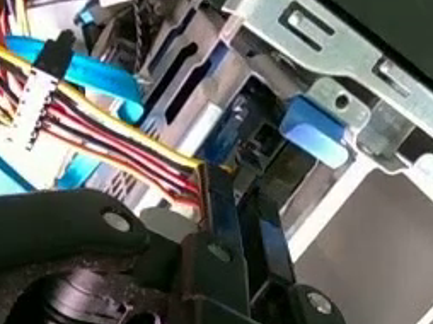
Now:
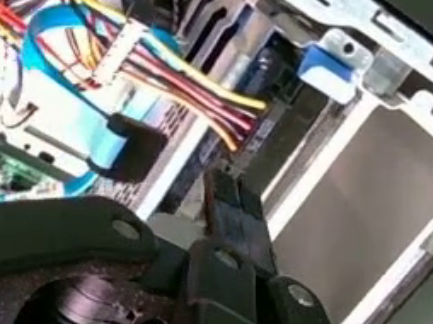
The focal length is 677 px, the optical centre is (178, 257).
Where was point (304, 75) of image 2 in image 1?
[286, 132]
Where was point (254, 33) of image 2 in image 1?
[228, 78]
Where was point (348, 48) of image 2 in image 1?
[341, 101]
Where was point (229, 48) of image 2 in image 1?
[198, 92]
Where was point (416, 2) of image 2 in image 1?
[428, 51]
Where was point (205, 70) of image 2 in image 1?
[169, 117]
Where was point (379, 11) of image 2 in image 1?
[381, 59]
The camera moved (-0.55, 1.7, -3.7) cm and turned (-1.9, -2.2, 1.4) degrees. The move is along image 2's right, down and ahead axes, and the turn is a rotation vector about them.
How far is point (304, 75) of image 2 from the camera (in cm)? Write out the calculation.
Same point in image 1: (286, 132)
Lens distortion: small
With the camera's turn undone = (286, 132) rotated by (1.9, 2.2, -1.4) degrees = (310, 105)
Shift in y = 105 - 75 = 30 px
Pixels from centre = 105 - 257 = -152 px
Depth = (focal length * move down - pixels from centre * move ahead) / shift = (677 * 1.7 - (-152) * (-3.7)) / 30 = (1150.9 - 562.4) / 30 = 588.5 / 30 = 19.6 cm
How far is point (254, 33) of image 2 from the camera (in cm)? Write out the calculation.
Same point in image 1: (228, 78)
Lens distortion: small
With the camera's turn undone = (228, 78) rotated by (1.9, 2.2, -1.4) degrees = (250, 52)
Shift in y = 52 - 33 = 19 px
Pixels from centre = 52 - 257 = -205 px
Depth = (focal length * move down - pixels from centre * move ahead) / shift = (677 * 1.7 - (-205) * (-3.7)) / 19 = (1150.9 - 758.5) / 19 = 392.4 / 19 = 20.7 cm
